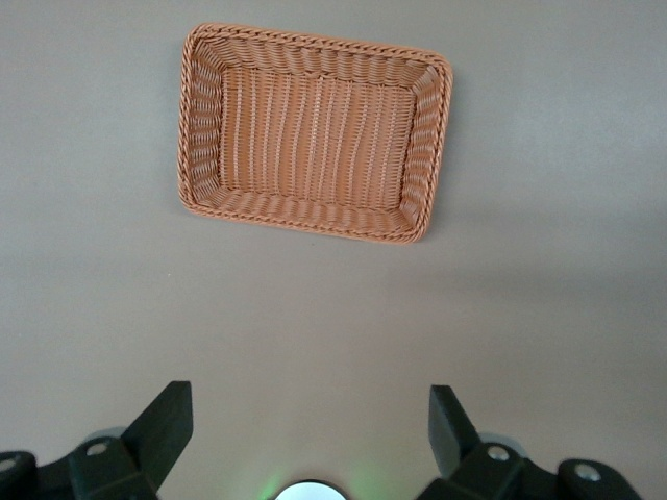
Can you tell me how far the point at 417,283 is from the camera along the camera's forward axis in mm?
620

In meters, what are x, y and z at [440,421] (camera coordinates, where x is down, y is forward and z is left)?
(0.056, 0.134, -0.035)

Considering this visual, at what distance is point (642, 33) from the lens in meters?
0.532

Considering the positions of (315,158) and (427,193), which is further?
(315,158)

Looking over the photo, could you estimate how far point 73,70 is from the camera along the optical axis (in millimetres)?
581

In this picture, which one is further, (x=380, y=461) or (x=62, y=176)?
(x=380, y=461)

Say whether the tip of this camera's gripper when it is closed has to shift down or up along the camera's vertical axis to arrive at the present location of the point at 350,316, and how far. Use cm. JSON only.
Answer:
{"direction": "down", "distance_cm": 3.5}

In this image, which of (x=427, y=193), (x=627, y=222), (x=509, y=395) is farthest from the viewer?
(x=509, y=395)

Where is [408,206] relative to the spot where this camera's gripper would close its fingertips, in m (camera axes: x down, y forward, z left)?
(-0.130, 0.410, -0.111)

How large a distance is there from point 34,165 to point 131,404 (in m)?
0.419

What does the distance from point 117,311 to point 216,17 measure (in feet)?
1.565

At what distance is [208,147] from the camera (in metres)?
0.576

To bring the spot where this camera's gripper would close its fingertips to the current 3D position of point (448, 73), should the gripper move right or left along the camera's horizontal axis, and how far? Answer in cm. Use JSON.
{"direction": "right", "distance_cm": 14.8}

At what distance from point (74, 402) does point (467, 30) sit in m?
0.862

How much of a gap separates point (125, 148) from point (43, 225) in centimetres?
18.9

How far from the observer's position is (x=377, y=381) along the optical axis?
0.658 meters

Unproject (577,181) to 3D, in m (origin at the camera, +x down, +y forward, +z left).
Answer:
(-0.105, 0.577, -0.347)

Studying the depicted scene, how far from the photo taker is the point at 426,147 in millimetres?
531

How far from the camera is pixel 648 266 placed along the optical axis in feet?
1.956

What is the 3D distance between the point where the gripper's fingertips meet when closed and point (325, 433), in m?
0.573

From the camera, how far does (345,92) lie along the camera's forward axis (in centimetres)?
56.4

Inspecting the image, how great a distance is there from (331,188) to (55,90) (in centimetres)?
43.1

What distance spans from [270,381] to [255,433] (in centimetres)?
10.4

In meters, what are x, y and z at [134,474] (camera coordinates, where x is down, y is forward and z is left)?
(0.048, 0.088, 0.044)

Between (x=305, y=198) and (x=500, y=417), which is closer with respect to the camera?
(x=305, y=198)

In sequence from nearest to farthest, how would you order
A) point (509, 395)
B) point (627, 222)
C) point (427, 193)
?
1. point (427, 193)
2. point (627, 222)
3. point (509, 395)

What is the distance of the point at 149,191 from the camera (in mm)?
613
